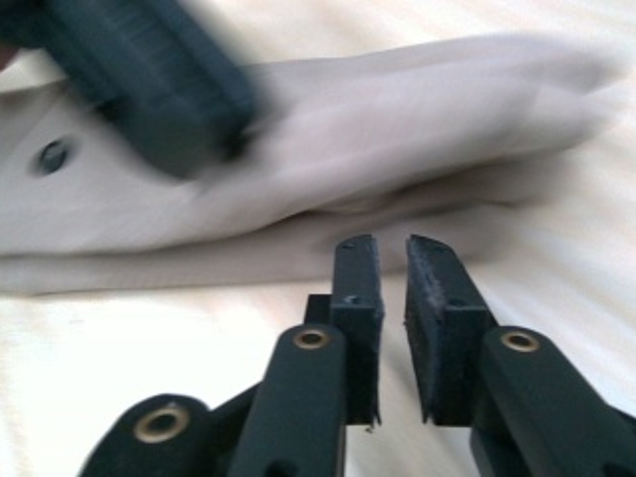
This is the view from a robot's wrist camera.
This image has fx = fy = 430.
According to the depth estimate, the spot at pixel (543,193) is 14.2 centimeters from the camera.
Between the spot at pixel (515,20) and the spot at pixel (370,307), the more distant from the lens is the spot at pixel (515,20).
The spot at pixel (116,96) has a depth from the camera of 8.1 centimeters.
